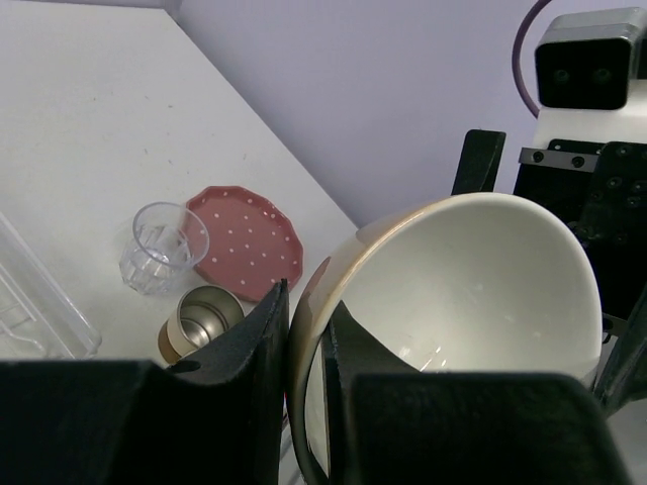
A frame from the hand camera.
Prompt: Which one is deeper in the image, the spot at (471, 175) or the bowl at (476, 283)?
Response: The spot at (471, 175) is farther.

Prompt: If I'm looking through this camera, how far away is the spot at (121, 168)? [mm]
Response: The spot at (121, 168) sits about 544 millimetres away.

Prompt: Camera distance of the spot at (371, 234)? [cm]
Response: The depth is 11.5 centimetres.

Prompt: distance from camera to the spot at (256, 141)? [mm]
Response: 760 millimetres, roughly.

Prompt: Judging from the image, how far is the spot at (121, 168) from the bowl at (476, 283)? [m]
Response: That's roughly 0.525 metres.

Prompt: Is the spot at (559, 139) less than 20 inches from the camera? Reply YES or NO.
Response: YES

